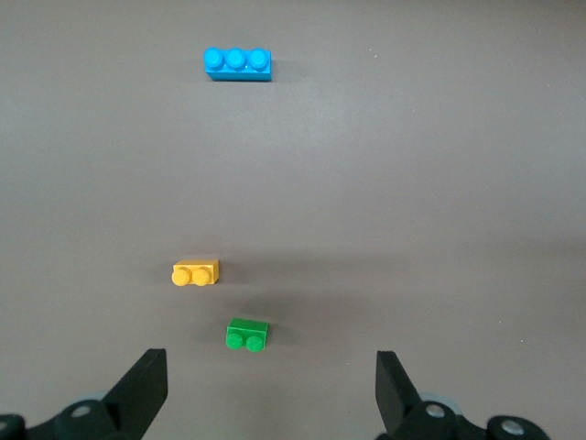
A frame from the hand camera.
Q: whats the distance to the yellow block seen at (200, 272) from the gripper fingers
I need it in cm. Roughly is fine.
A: 39 centimeters
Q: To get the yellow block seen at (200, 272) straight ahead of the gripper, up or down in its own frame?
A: down
